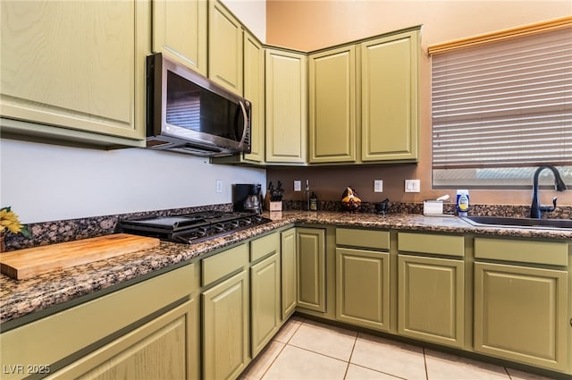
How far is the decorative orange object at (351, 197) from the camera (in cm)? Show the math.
Opposite edges: (349, 186), (350, 211)
Real size ≈ 23.9 cm
Apparent size = sqrt((350 - 349)^2 + (211 - 186)^2) = 25 px
Focal length ≈ 250 px
Distance = focal length * real size / apparent size = 250 * 23.9 / 25 = 239.0 cm
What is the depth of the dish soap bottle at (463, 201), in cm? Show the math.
Opposite edges: (462, 189), (462, 216)
Real size ≈ 22.2 cm
Apparent size = 216 - 189 = 27 px
Distance = focal length * real size / apparent size = 250 * 22.2 / 27 = 205.6 cm
